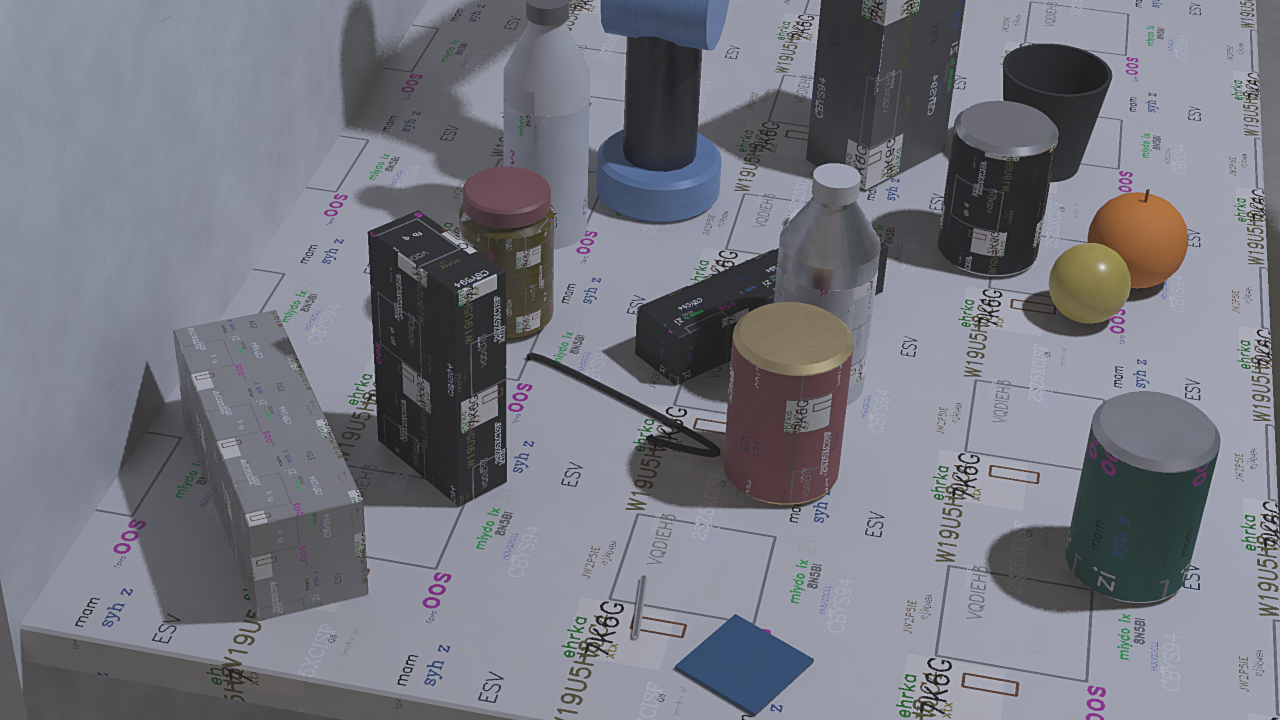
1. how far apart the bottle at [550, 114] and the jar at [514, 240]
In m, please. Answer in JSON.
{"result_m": 0.12}
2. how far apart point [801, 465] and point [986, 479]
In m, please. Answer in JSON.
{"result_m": 0.13}
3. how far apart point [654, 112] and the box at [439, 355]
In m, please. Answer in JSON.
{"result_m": 0.36}
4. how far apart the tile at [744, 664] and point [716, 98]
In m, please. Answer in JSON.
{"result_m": 0.66}
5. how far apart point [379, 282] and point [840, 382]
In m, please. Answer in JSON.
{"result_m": 0.29}
